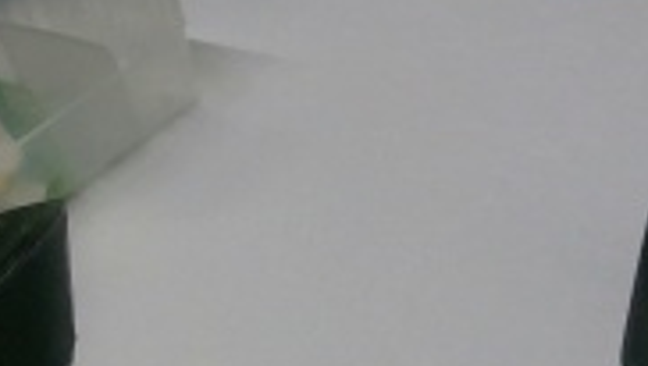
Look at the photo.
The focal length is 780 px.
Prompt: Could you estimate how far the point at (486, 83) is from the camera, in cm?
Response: 44.0 cm.

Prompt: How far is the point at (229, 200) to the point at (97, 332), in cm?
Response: 9.8 cm.

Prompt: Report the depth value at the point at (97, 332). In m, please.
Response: 0.340 m.

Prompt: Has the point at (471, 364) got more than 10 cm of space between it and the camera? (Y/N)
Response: Y.

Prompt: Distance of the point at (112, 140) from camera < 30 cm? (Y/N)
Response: N.

